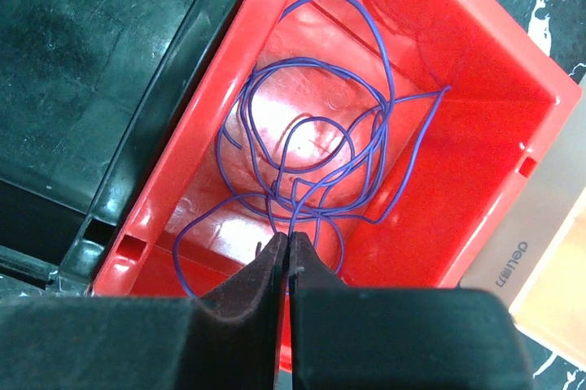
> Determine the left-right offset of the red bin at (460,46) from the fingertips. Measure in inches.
Estimate: 2.6 in right.
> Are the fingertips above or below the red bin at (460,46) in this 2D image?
The fingertips appear below the red bin at (460,46) in the 2D image.
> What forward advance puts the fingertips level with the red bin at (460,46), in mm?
46 mm more.
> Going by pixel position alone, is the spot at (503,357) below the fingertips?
Yes.
